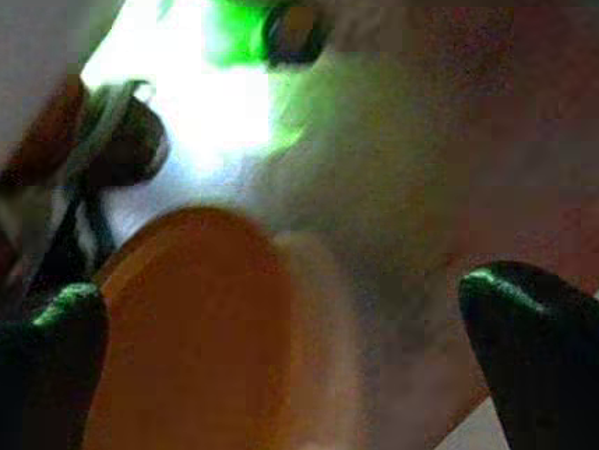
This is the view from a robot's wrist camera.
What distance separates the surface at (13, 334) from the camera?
About 7.0 cm.

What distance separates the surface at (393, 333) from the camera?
About 18.6 cm.

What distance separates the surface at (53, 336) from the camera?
About 7.3 cm.

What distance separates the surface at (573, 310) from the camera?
About 8.0 cm.

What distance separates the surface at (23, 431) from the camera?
About 6.1 cm.

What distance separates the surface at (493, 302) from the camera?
About 9.6 cm.

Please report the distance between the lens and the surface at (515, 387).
About 9.0 cm.

